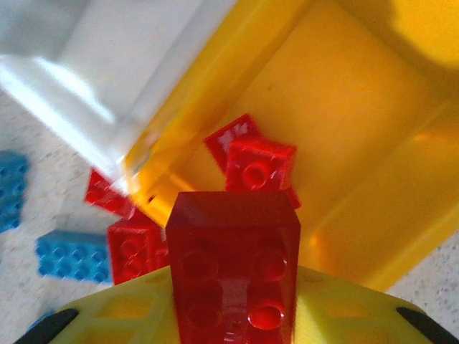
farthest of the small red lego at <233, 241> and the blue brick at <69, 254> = the blue brick
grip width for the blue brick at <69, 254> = 4 centimeters
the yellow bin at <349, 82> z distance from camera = 17 centimeters
